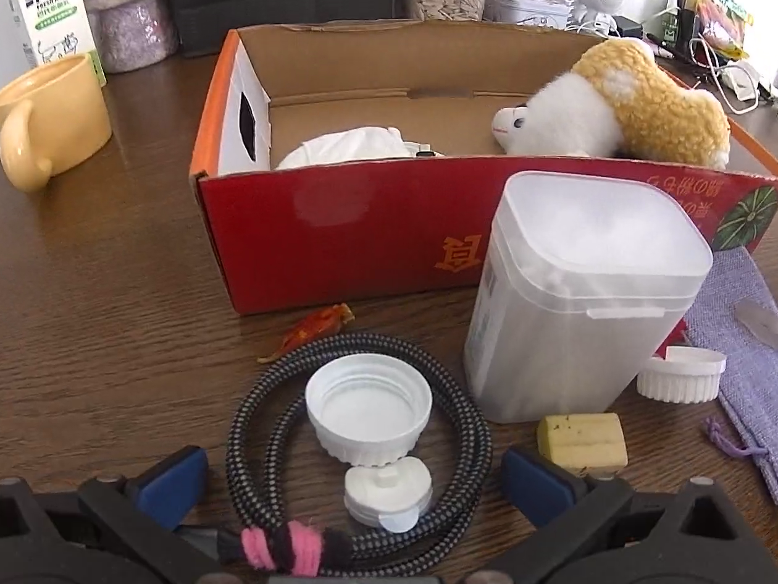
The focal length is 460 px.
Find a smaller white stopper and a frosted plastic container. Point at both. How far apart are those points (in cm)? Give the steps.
Smaller white stopper: at (388, 488), depth ≈ 13.4 cm
Frosted plastic container: at (581, 301), depth ≈ 10.5 cm
Gap across the image ≈ 7.2 cm
Depth gap = 13.4 − 10.5 = 2.9 cm
Straight-line distance = √(gap across the image² + depth gap²) = √(7.2² + 2.9²) = 7.8 cm
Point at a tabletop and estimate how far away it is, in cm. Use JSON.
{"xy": [50, 326], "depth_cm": 19.8}
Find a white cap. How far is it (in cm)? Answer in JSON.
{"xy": [368, 403], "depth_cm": 14.7}
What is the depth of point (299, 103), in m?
0.331
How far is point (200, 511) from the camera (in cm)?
14.4
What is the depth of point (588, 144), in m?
0.198
